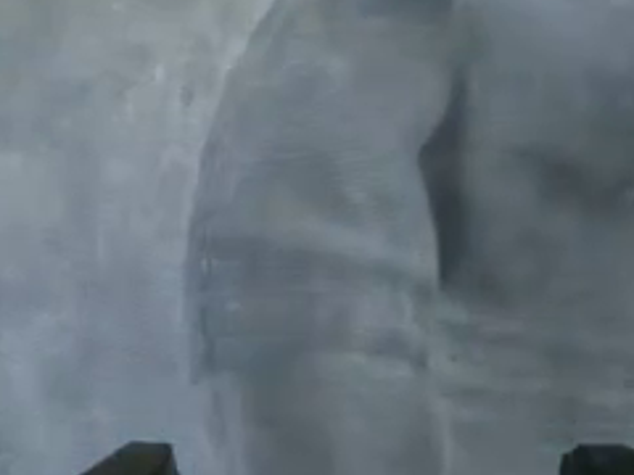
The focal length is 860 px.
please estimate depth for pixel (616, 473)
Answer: It's about 8.5 centimeters away.
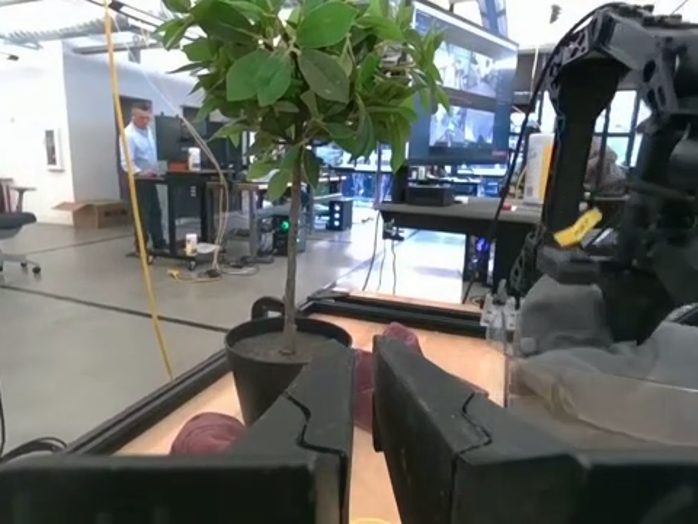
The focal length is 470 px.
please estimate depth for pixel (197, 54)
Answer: It's about 37.3 centimeters away.
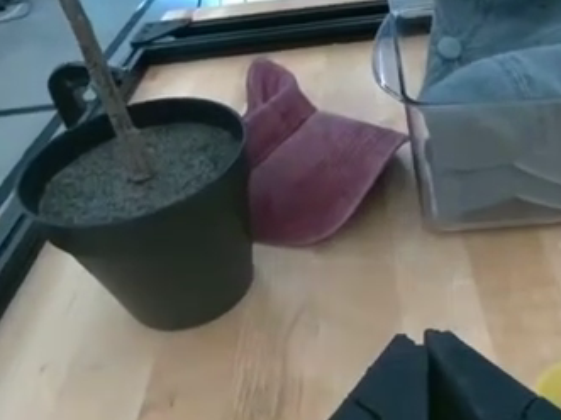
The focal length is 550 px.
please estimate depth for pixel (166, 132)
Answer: It's about 34.3 centimeters away.
